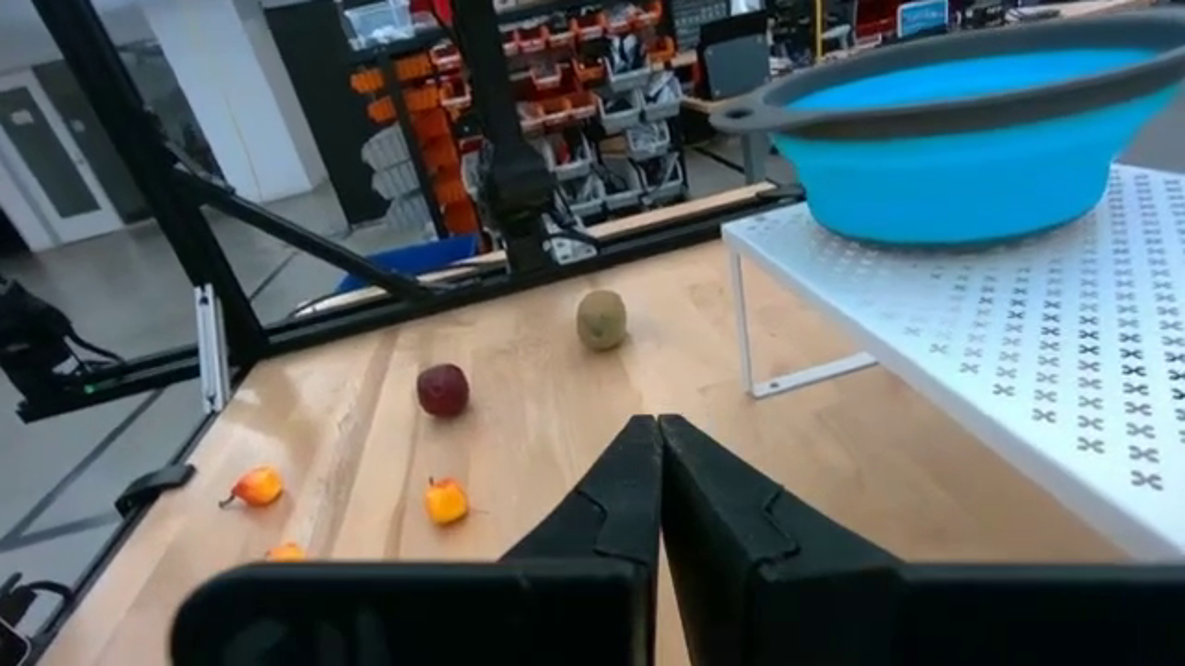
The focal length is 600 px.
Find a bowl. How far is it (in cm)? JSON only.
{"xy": [952, 135], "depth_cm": 24.2}
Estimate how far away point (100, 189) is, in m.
4.922
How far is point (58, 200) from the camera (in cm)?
488.7
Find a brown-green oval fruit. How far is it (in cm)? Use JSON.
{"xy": [602, 308], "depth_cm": 55.7}
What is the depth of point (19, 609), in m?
0.384
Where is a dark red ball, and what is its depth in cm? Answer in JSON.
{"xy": [441, 385], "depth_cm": 50.8}
